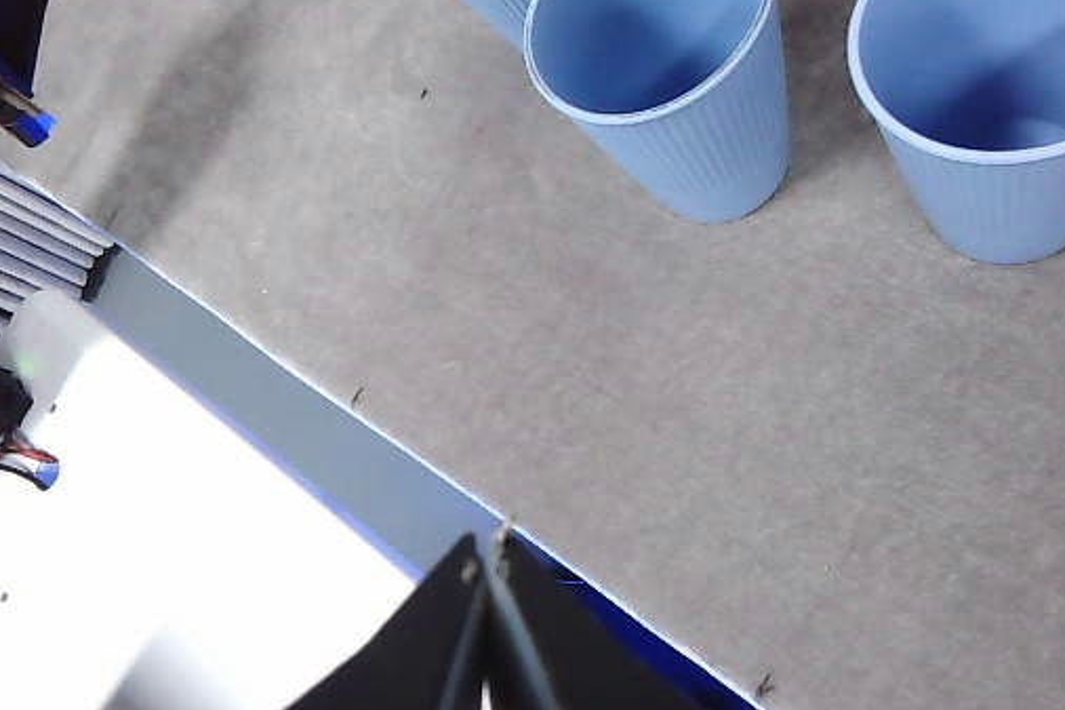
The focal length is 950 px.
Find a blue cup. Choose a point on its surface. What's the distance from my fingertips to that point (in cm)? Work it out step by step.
Where the fingertips would meet: pixel (487, 557), depth ≈ 13.4 cm
Blue cup: pixel (651, 45), depth ≈ 37.2 cm
Forward = object depth − fingertip depth = 37.2 − 13.4 = 23.8 cm
Right of the fingertips ≈ 6.4 cm
Down from the fingertips ≈ -15.5 cm
Total distance = √(forward² + right² + down²) = √(23.8² + 6.4² + (-15.5)²) = 29.1 cm
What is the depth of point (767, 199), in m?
0.379
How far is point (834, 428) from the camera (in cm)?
34.8
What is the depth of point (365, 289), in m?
0.467
